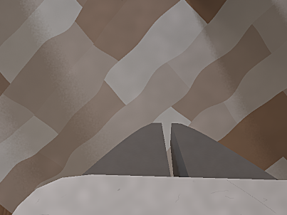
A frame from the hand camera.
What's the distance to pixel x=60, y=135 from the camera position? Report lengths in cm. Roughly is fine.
It's roughly 27 cm from the lens.
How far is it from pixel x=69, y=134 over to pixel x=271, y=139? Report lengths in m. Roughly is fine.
Estimated: 0.20 m.
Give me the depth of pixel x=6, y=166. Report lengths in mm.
Estimated at 287 mm.
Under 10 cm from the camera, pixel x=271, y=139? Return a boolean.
false
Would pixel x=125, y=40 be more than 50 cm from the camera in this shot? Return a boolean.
false
